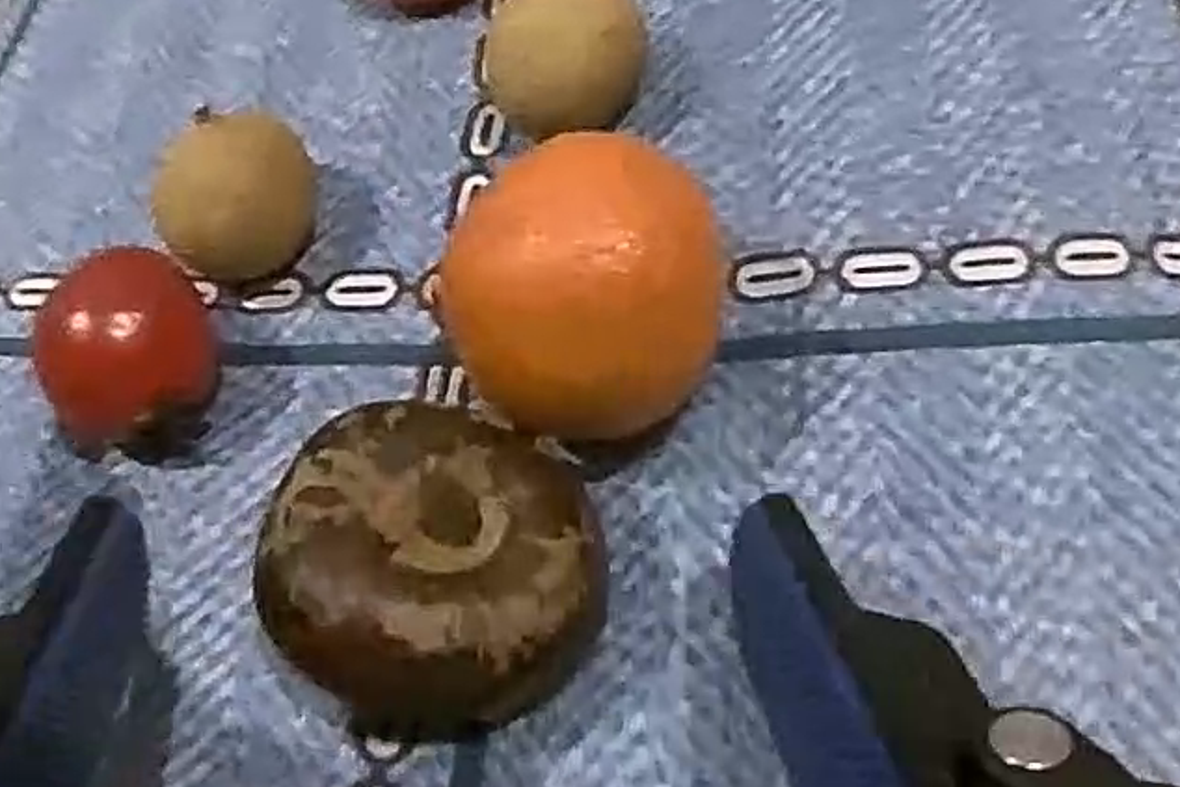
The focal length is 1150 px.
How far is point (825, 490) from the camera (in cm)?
13.7
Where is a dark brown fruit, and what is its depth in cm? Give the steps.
Location: (425, 551)
Opposite edges: (272, 498), (583, 653)
Apparent span = sqrt((583 - 272)**2 + (653 - 498)**2) = 347 px
Real span ~ 4.1 cm
Depth = focal length * real span / apparent span = 1150 * 4.1 / 347 = 13.6 cm
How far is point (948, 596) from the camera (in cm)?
12.4
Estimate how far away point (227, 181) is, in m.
0.17
